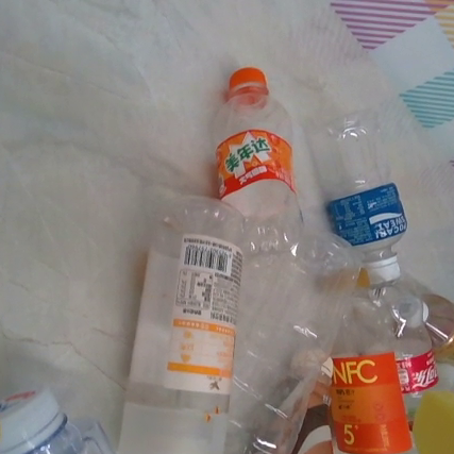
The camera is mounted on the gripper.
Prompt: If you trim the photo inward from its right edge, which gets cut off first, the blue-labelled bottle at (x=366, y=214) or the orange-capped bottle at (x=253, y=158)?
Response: The blue-labelled bottle

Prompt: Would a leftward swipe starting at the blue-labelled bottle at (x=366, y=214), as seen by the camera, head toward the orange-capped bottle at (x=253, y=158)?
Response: Yes

